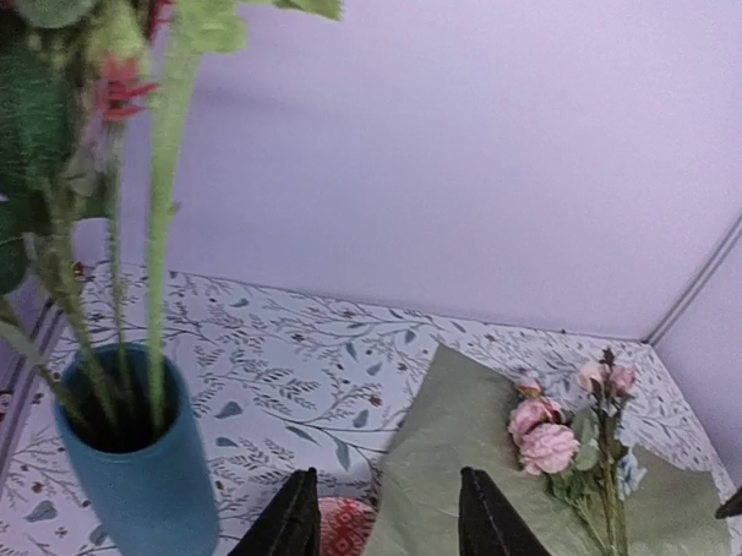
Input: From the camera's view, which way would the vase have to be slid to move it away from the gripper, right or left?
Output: left
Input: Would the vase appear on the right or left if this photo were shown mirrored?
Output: right
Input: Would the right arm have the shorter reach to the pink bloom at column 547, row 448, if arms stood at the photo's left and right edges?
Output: yes
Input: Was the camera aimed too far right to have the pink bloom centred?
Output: no
